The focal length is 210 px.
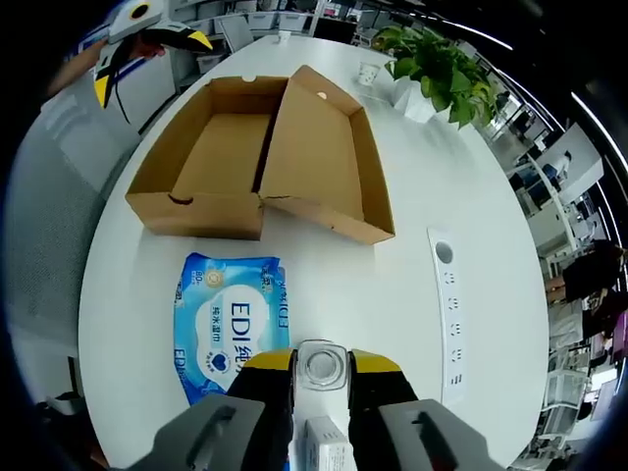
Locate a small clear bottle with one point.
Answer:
(322,371)

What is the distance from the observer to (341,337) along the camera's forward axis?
0.737 feet

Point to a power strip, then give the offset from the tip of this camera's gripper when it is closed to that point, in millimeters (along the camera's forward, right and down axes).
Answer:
(449, 314), offset (140, 187, 40)

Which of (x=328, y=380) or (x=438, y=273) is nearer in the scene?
(x=328, y=380)

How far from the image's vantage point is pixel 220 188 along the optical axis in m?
0.255

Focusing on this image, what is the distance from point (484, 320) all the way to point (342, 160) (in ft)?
1.231

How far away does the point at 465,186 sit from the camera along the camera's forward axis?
412mm

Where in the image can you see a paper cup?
[368,74]

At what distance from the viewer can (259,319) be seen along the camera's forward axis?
0.180 m

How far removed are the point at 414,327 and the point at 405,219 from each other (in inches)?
6.59

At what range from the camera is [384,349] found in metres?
0.229

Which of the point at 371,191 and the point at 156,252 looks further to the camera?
the point at 371,191

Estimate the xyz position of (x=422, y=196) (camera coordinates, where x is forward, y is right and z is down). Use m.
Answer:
(0.345, 0.187, -0.105)

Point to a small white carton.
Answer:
(324, 446)

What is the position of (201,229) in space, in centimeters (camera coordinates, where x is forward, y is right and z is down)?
(20.7, -13.7, -2.7)

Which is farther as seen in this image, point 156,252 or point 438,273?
point 438,273

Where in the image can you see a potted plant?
[442, 69]

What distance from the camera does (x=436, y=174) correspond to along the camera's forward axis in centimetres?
39.0

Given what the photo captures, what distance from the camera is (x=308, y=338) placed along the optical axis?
216mm

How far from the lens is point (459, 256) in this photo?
31.6 cm

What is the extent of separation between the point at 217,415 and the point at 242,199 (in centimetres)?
15.9

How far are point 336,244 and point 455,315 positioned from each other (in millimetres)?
223
